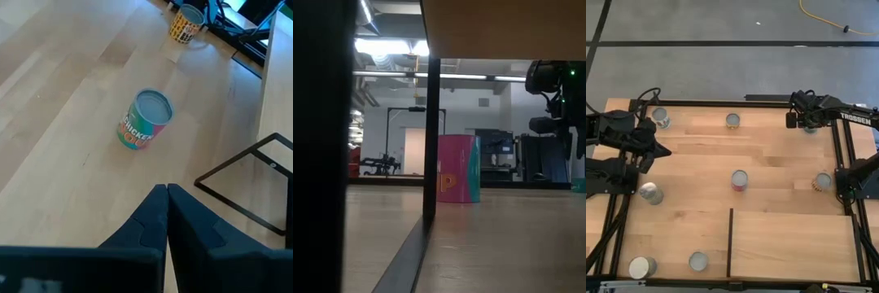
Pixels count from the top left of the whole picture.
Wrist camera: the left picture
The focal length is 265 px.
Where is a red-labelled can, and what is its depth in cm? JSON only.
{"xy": [144, 120], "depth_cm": 38.0}
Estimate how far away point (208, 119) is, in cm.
55.3
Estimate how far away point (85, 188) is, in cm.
38.4
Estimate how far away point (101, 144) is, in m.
0.426
